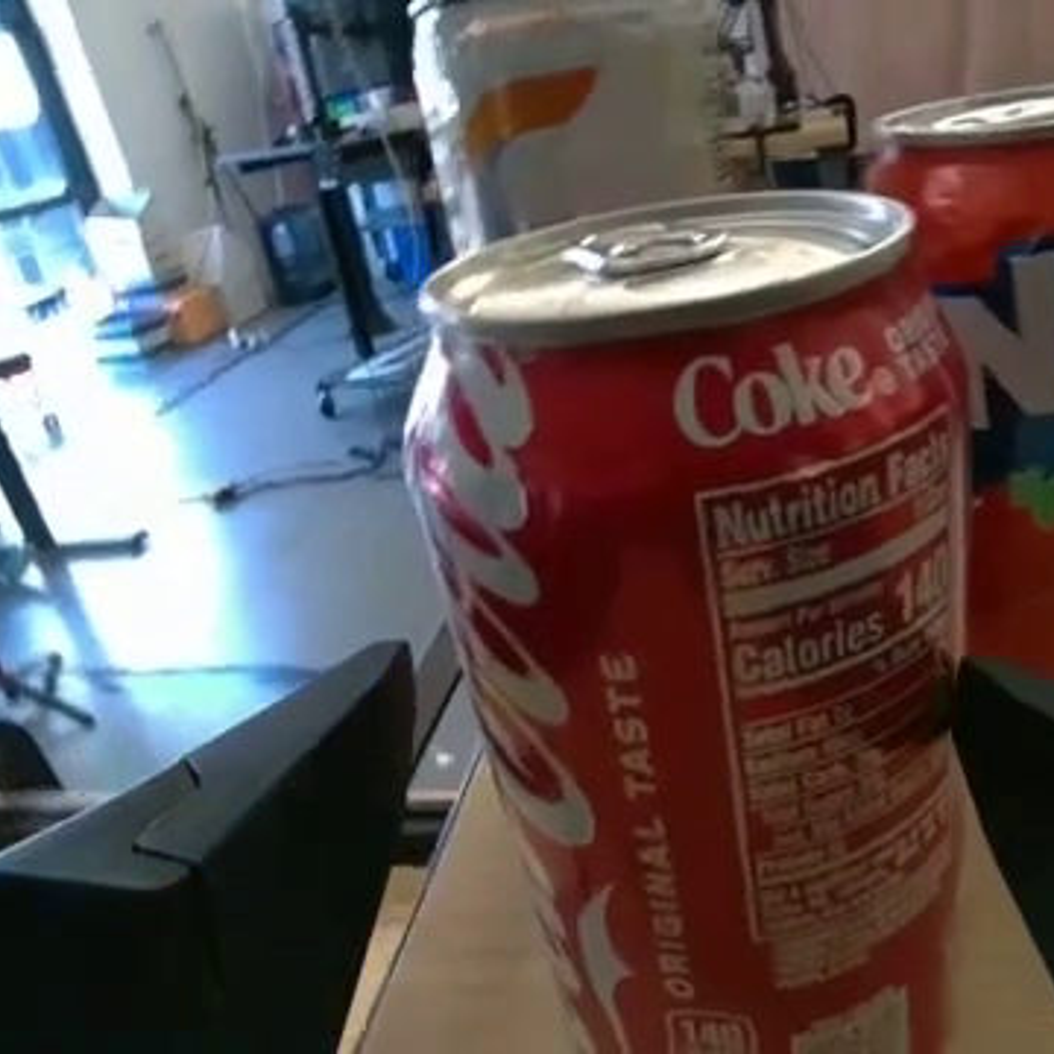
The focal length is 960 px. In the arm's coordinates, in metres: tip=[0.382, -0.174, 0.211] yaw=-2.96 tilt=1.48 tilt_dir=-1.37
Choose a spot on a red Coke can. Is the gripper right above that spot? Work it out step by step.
Red Coke can: at (686, 587)
Spot straight below the gripper: (708, 692)
Offset right in the picture ~ 0.001 m
Offset up in the picture ~ -0.015 m, ignoring height (the point only appears above the landing spot because of the viewpoint)
Picture right, in the arm's axes = (cos(yaw), sin(yaw)) = (cos(-2.96), sin(-2.96)) = (-0.984, -0.181)
Picture up, in the arm's axes = (-sin(yaw), cos(yaw)) = (0.181, -0.984)
Move = offset right * picture right + offset up * picture up = 0.001 * (-0.984, -0.181) + (-0.015) * (0.181, -0.984) = (-0.004, 0.015) m
Goal = tip + move = (0.382, -0.174) + (-0.004, 0.015) = (0.378, -0.159) m
Length of the move = sqrt((-0.004)**2 + 0.015**2) = 0.016 m
Lined up (within 0.02 m)? 0.016 < 0.02, so yes
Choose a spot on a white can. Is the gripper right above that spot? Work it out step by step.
White can: at (554, 118)
Spot straight below the gripper: (708, 692)
Offset right in the picture ~ -0.010 m
Offset up in the picture ~ 0.086 m
Picture right, in the arm's axes = (cos(yaw), sin(yaw)) = (cos(-2.96), sin(-2.96)) = (-0.984, -0.181)
Picture up, in the arm's axes = (-sin(yaw), cos(yaw)) = (0.181, -0.984)
Move = offset right * picture right + offset up * picture up = -0.010 * (-0.984, -0.181) + 0.086 * (0.181, -0.984) = (0.025, -0.083) m
Goal = tip + move = (0.382, -0.174) + (0.025, -0.083) = (0.407, -0.257) m
Length of the move = sqrt(0.025**2 + (-0.083)**2) = 0.087 m
Lined up (within 0.02 m)? 0.087 >= 0.02, so no
